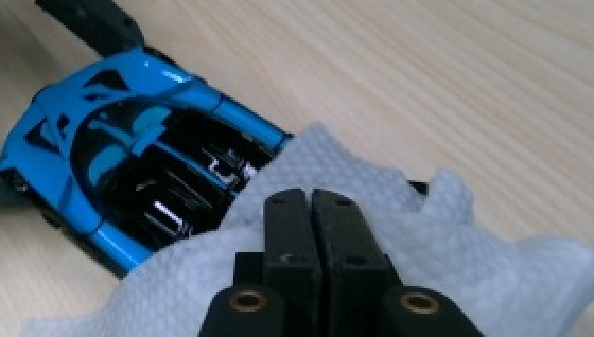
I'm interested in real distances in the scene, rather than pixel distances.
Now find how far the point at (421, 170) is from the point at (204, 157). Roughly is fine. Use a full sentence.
Measured point to point, the point at (204, 157) and the point at (421, 170) are 7 centimetres apart.
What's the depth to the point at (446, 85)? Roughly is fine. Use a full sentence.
The distance between the lens and the point at (446, 85) is 18 centimetres.
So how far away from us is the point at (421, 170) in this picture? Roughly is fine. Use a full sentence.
From the viewpoint of this photo, the point at (421, 170) is 16 centimetres away.
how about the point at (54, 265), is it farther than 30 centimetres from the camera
No
